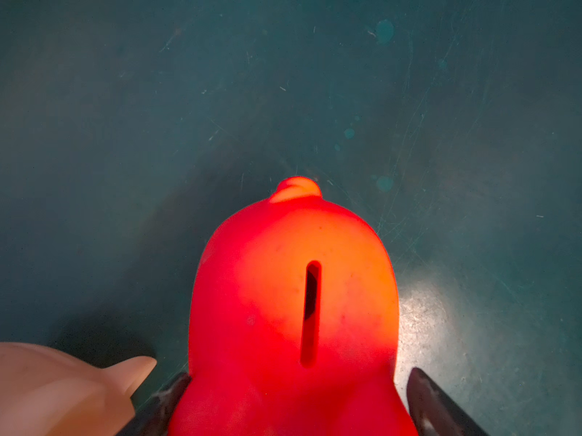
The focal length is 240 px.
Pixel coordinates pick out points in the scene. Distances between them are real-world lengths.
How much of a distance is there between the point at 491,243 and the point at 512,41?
0.519ft

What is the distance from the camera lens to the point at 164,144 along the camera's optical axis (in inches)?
7.07

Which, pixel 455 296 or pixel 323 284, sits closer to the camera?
pixel 323 284

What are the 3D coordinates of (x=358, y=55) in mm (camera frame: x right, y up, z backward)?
(53, 118, -192)

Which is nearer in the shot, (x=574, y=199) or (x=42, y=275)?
(x=42, y=275)

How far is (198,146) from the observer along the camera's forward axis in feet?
0.59

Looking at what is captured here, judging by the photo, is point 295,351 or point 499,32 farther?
point 499,32

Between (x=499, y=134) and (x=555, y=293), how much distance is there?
126 millimetres

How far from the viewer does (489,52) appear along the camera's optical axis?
0.20 meters

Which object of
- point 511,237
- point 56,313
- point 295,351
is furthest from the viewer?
point 511,237

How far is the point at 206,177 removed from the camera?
0.587 feet

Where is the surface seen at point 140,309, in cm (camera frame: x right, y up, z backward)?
(-10.3, -5.9, -16.9)

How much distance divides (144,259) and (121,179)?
0.180ft

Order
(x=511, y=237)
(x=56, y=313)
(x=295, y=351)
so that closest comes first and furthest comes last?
(x=295, y=351), (x=56, y=313), (x=511, y=237)

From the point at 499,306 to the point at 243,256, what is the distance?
8.18 inches

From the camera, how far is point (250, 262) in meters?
0.09

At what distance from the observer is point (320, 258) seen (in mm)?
88

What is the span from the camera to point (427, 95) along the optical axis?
19.2 centimetres

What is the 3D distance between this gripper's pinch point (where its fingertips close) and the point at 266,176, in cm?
12.2

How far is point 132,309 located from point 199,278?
0.369 feet

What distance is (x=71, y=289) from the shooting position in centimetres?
16.8

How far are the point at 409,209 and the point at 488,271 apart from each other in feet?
0.25

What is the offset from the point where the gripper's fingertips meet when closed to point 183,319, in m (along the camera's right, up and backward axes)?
(-0.078, -0.013, -0.077)

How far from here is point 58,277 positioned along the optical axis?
168 millimetres

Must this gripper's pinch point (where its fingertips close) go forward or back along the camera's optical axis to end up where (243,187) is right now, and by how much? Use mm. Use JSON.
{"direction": "forward", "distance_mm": 86}

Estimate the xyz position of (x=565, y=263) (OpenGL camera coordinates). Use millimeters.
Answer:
(220, -34, -187)

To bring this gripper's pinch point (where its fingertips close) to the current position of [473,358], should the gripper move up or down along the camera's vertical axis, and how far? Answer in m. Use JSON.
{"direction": "down", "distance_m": 0.047}
